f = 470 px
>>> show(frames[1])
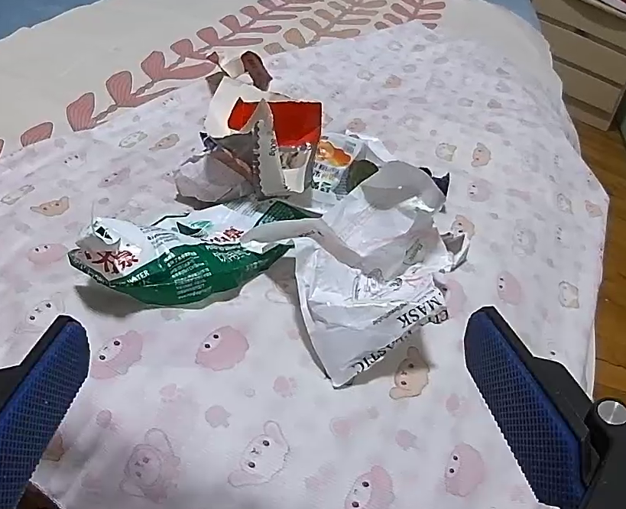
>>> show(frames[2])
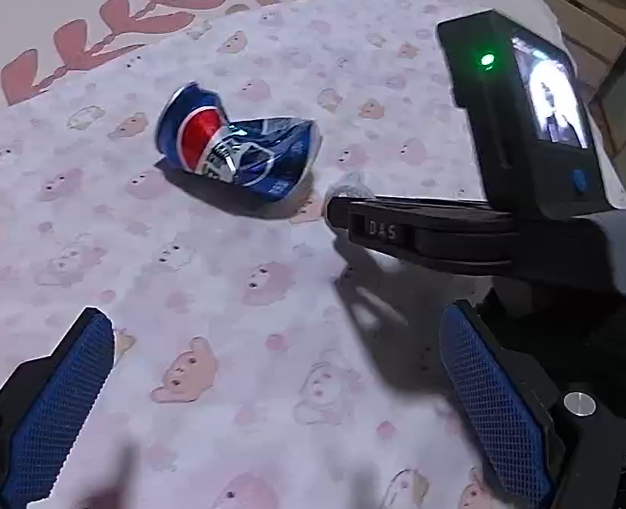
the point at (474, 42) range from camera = 6.1 inches
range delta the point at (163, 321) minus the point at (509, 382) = 4.6 inches
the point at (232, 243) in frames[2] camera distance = 9.8 inches
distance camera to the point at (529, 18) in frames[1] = 43.2 inches
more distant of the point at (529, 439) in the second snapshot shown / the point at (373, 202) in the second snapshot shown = the point at (373, 202) in the second snapshot shown
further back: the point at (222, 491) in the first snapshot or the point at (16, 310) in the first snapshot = the point at (16, 310) in the first snapshot
